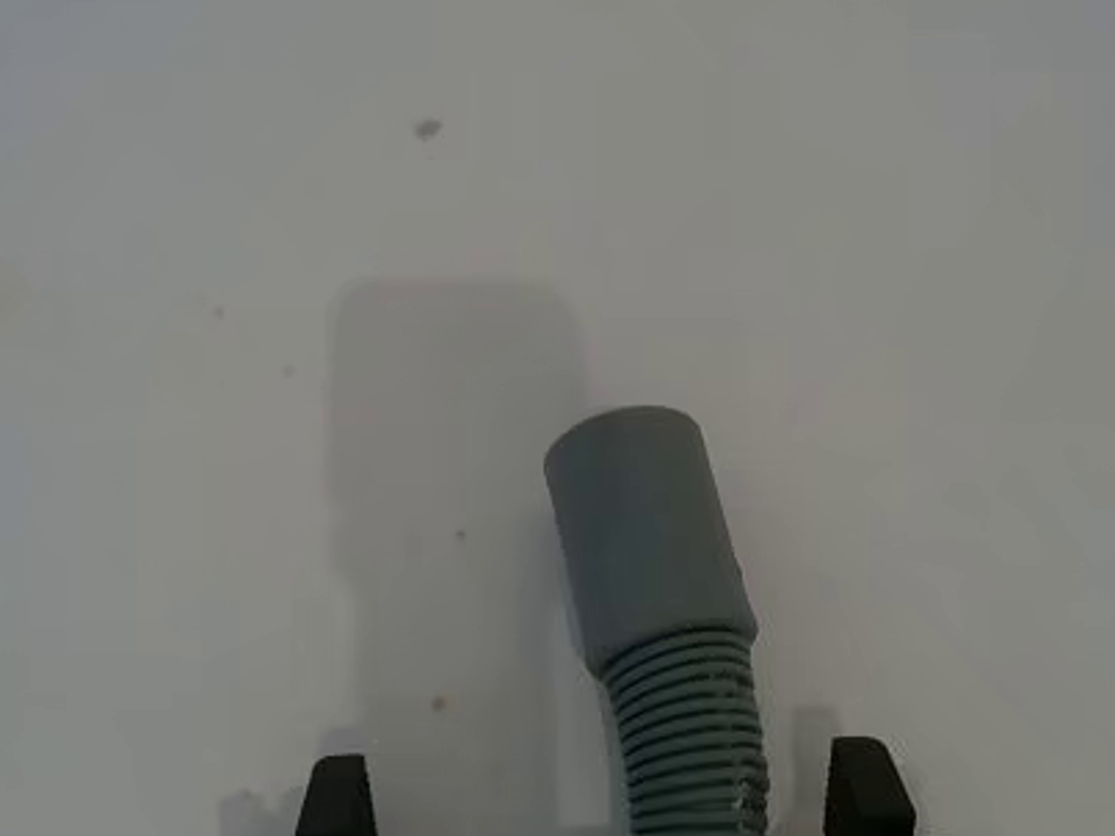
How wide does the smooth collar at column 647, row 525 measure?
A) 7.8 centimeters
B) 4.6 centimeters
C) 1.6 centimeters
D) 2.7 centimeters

D

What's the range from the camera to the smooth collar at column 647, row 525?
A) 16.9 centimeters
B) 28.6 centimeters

A

